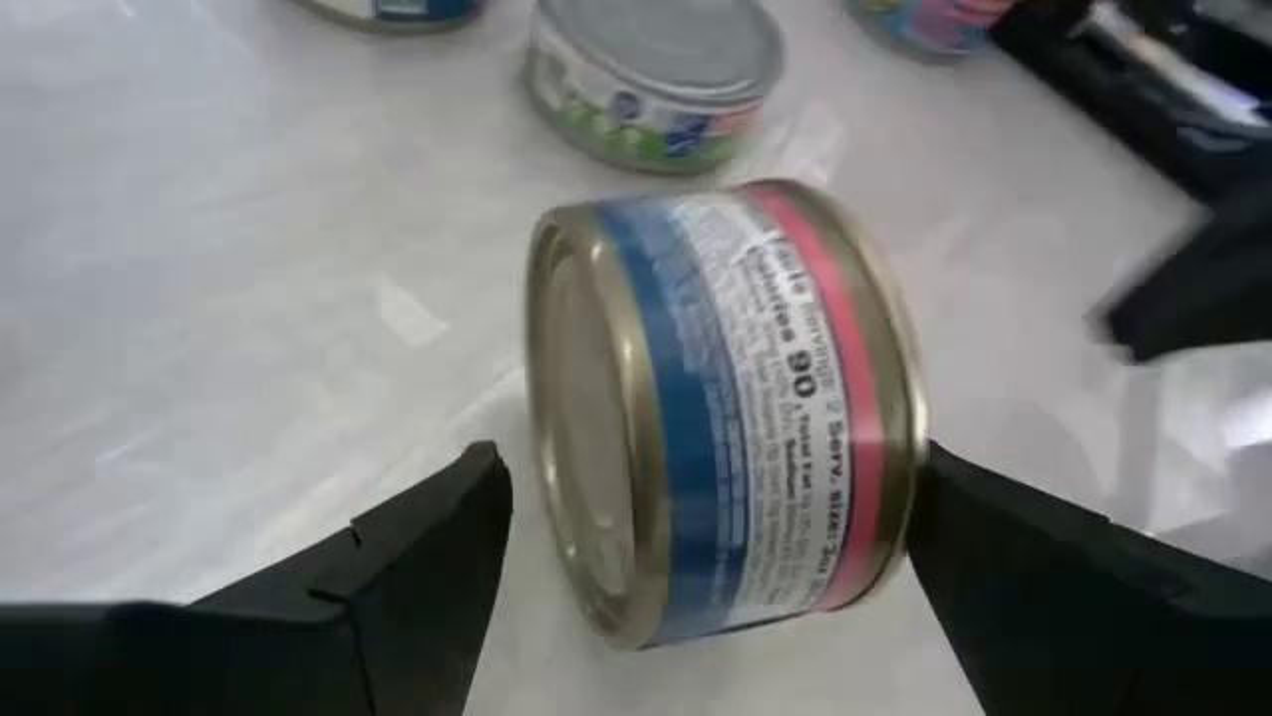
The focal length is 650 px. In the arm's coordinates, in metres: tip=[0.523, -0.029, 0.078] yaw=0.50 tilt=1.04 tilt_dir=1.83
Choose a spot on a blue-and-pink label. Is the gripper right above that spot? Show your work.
Blue-and-pink label: pixel (756, 400)
Going straight down, the gripper lands at: (701, 476)
Error right in the image ≈ -0.006 m, after correcting for the viewing angle (in raw pixels, the point is right of the landing spot)
Error up in the image ≈ -0.005 m, after correcting for the viewing angle (in raw pixels, the point is above the landing spot)
Image right, in the arm's axes = (cos(yaw), sin(yaw)) = (cos(0.50), sin(0.50)) = (0.878, 0.479)
Image up, in the arm's axes = (-sin(yaw), cos(yaw)) = (-0.479, 0.878)
Move = error right * image right + error up * image up = -0.006 * (0.878, 0.479) + (-0.005) * (-0.479, 0.878) = (-0.003, -0.007) m
New position = tip + move = (0.523, -0.029) + (-0.003, -0.007) = (0.520, -0.036) m
Distance to move = sqrt((-0.003)^2 + (-0.007)^2) = 0.008 m
Lined up (within 0.02 m)? 0.008 < 0.02, so yes
